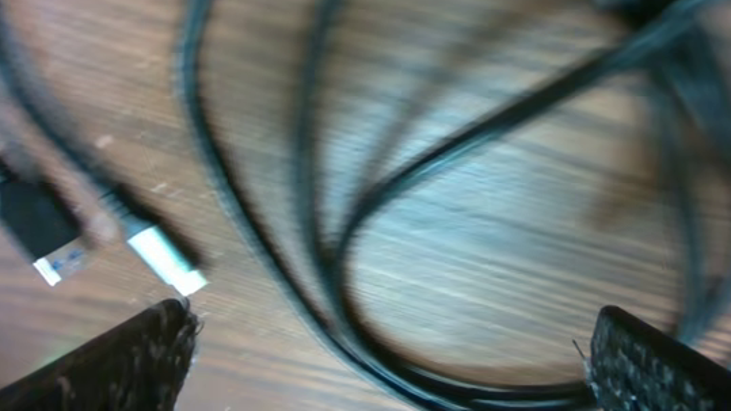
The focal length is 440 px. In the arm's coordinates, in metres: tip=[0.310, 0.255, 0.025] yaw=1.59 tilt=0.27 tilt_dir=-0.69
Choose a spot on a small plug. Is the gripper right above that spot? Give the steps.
Small plug: at (31, 212)
Going straight down, the gripper lands at: (418, 224)
Offset right in the image ≈ -0.141 m
Offset up in the image ≈ -0.023 m (measured parallel to the ground, though from here the point appears above the landing spot)
Image right, in the arm's axes = (cos(yaw), sin(yaw)) = (cos(1.59), sin(1.59)) = (-0.019, 1.000)
Image up, in the arm's axes = (-sin(yaw), cos(yaw)) = (-1.000, -0.019)
Move = offset right * image right + offset up * image up = -0.141 * (-0.019, 1.000) + (-0.023) * (-1.000, -0.019) = (0.026, -0.141) m
Target = tip + move = (0.310, 0.255) + (0.026, -0.141) = (0.336, 0.114) m
Distance to move = sqrt(0.026^2 + (-0.141)^2) = 0.143 m
Lined up (within 0.02 m)? 0.143 >= 0.02, so no
